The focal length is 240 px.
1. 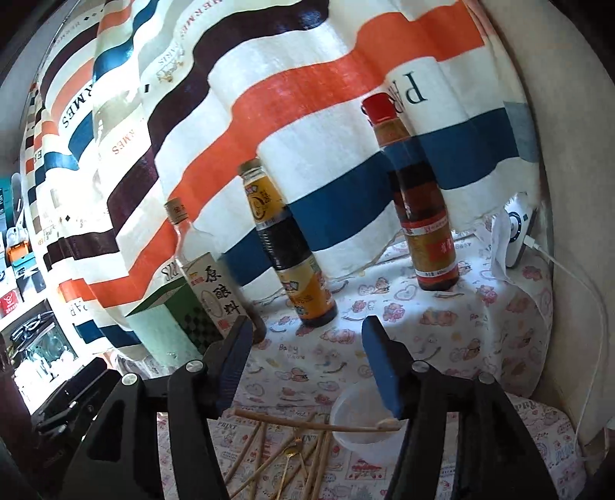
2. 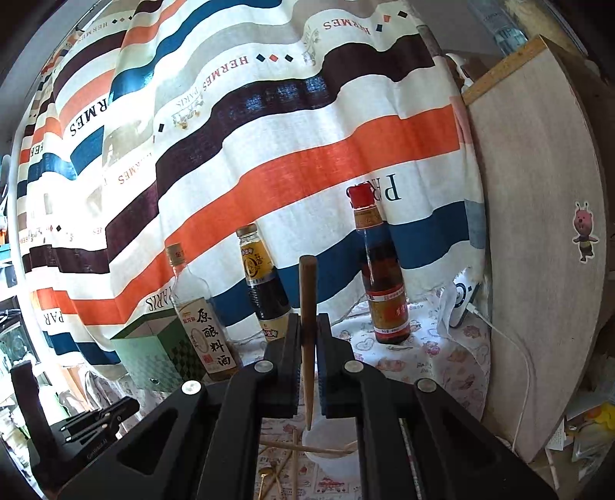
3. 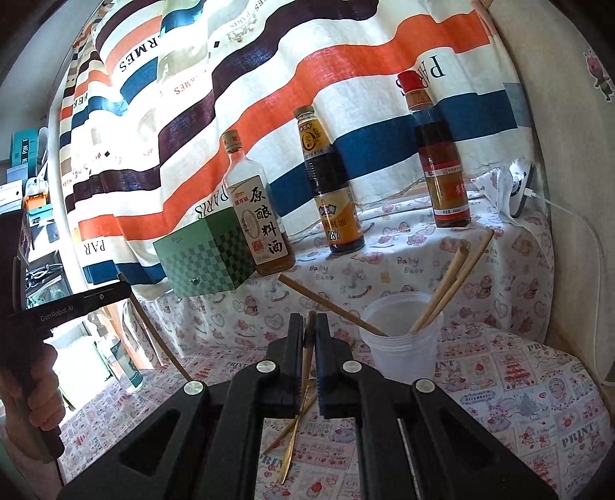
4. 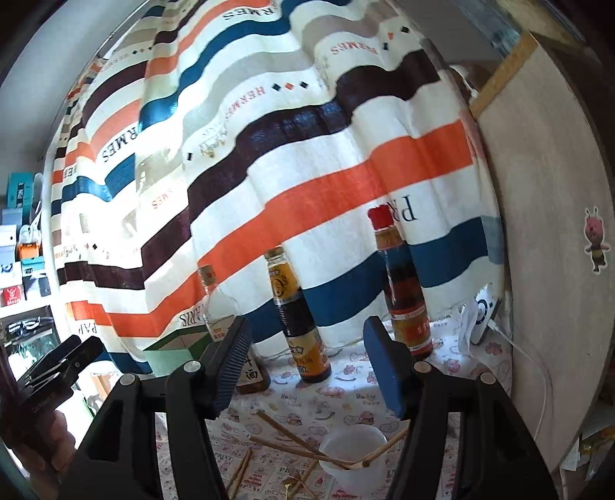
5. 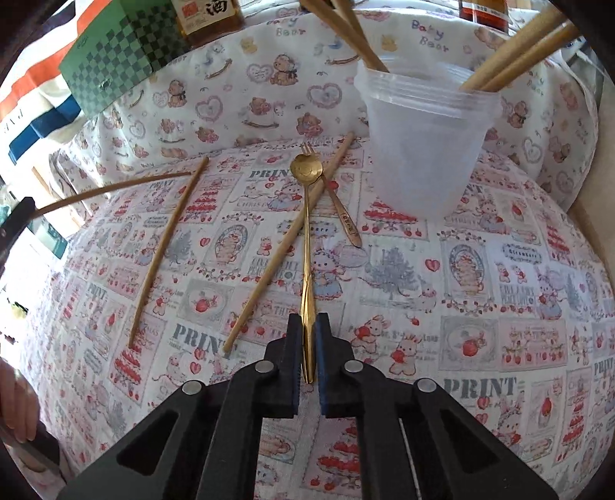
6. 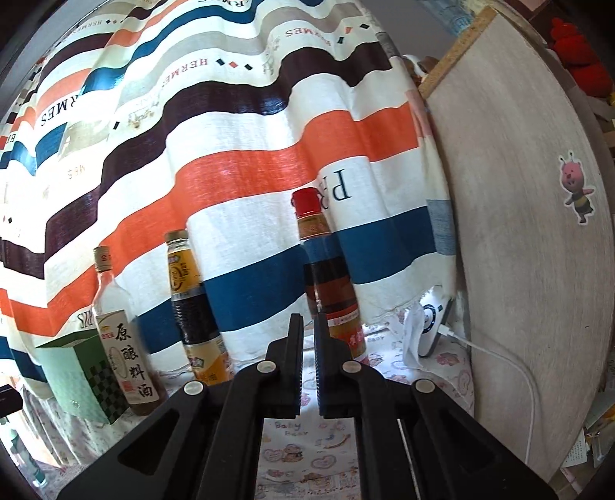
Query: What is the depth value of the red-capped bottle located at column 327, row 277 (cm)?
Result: 28.9 centimetres
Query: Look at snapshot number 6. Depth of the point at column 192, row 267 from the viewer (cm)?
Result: 27.4 centimetres
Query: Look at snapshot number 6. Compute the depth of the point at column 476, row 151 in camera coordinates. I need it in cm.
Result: 17.4 centimetres
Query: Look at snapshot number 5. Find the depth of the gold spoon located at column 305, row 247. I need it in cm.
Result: 16.3 centimetres
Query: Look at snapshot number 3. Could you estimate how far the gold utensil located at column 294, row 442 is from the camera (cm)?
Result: 21.8 centimetres
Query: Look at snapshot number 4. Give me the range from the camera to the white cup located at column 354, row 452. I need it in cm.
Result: 26.7 centimetres
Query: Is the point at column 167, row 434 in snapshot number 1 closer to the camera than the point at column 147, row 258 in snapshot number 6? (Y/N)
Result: N
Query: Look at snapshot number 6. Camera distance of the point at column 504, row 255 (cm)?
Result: 17.4 centimetres
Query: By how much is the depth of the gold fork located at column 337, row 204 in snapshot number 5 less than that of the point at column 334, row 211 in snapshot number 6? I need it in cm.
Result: 9.2 centimetres
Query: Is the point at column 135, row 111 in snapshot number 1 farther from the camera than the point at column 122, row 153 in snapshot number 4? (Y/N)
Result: N
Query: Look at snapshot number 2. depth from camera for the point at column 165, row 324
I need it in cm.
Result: 44.4 centimetres
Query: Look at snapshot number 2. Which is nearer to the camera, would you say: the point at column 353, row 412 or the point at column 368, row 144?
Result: the point at column 353, row 412
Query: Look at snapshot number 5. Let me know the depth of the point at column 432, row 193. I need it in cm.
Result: 13.9 centimetres
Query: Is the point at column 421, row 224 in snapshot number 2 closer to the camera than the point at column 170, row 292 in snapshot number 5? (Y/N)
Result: N
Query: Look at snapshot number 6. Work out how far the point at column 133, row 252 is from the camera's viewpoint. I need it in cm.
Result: 27.9 centimetres
